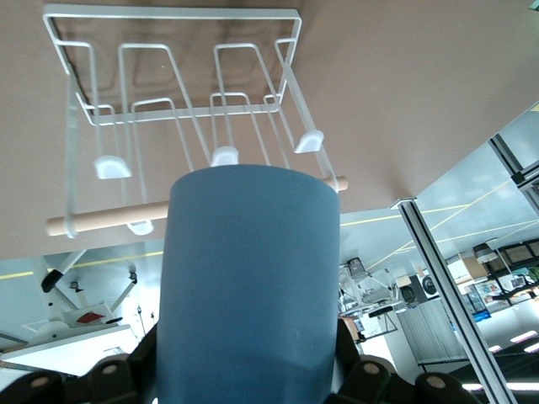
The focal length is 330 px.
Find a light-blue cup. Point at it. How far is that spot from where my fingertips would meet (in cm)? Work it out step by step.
Where the fingertips would meet: pixel (251, 328), depth ≈ 16.4 cm
Light-blue cup: pixel (250, 278), depth ≈ 10.7 cm
Forward = object depth − fingertip depth = 10.7 − 16.4 = -5.7 cm
Right of the fingertips ≈ 0.3 cm
Down from the fingertips ≈ -3.8 cm
Total distance = √(forward² + right² + down²) = √((-5.7)² + 0.3² + (-3.8)²) = 6.9 cm
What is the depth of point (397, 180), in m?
0.801
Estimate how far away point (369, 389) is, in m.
0.098
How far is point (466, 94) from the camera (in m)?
0.547
